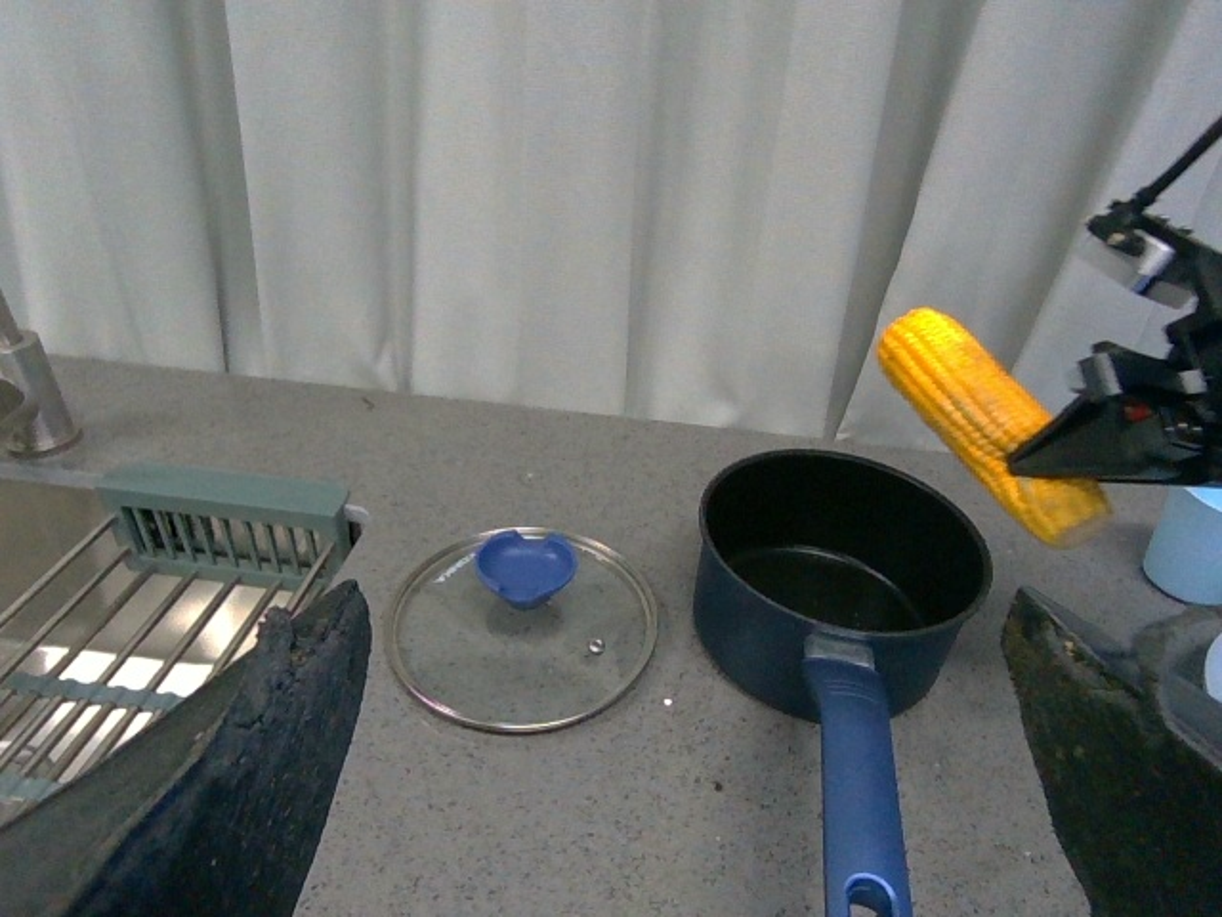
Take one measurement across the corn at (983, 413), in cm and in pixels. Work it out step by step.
Real size ≈ 14.3 cm
Endpoints: (897, 319), (1093, 533)
Size in pixels = √((1093 - 897)² + (533 - 319)²) = 290 px
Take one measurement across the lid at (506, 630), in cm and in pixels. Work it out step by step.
Real size ≈ 16.8 cm
Endpoints: (390, 630), (655, 630)
Size in pixels = 655 - 390 = 265 px
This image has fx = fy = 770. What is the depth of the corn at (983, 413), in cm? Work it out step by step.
Distance = focal length · real size / size in pixels = 770 · 14.3 / 290 = 38.0 cm
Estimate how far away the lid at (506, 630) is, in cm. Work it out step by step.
Distance = focal length · real size / size in pixels = 770 · 16.8 / 265 = 48.8 cm
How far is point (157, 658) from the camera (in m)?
0.524
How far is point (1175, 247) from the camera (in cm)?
31.9
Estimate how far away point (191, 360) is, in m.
0.751
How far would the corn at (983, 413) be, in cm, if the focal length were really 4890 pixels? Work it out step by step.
Distance = focal length · real size / size in pixels = 4890 · 14.3 / 290 = 241.1 cm
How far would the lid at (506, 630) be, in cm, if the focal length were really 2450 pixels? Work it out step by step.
Distance = focal length · real size / size in pixels = 2450 · 16.8 / 265 = 155.3 cm
